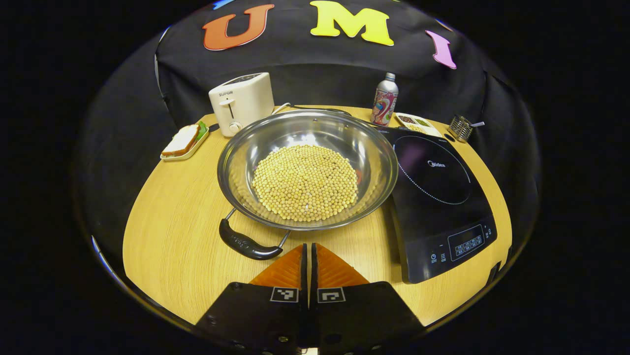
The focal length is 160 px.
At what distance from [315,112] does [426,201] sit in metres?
0.268

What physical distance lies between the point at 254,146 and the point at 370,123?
1.094 feet

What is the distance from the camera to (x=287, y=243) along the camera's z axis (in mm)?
189

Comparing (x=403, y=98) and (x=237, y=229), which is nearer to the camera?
(x=237, y=229)

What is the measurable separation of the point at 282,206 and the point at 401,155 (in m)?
0.220

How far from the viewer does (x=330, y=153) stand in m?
0.298

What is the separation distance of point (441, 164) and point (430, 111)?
571 mm

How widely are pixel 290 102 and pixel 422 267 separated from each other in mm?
714

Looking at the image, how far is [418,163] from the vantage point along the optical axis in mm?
227

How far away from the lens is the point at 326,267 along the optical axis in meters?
0.101

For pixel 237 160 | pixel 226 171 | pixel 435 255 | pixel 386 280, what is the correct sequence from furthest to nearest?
pixel 237 160, pixel 226 171, pixel 386 280, pixel 435 255

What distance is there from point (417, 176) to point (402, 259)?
142mm

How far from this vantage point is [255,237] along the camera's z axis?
0.638 ft

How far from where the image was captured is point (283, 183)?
254mm

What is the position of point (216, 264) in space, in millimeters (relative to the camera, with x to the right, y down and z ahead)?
(-135, 131, 158)

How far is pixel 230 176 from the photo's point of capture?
202 mm

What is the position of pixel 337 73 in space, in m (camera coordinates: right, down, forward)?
(0.095, -0.492, 0.494)

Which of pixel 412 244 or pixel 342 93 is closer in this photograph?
pixel 412 244

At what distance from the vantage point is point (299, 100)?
590 millimetres

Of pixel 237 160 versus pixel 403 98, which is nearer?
pixel 237 160

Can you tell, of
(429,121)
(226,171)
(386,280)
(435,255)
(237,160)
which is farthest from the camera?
(429,121)

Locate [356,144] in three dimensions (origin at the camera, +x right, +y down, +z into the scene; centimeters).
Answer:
(7.9, -7.4, 27.5)

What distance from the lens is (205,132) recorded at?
36.2cm
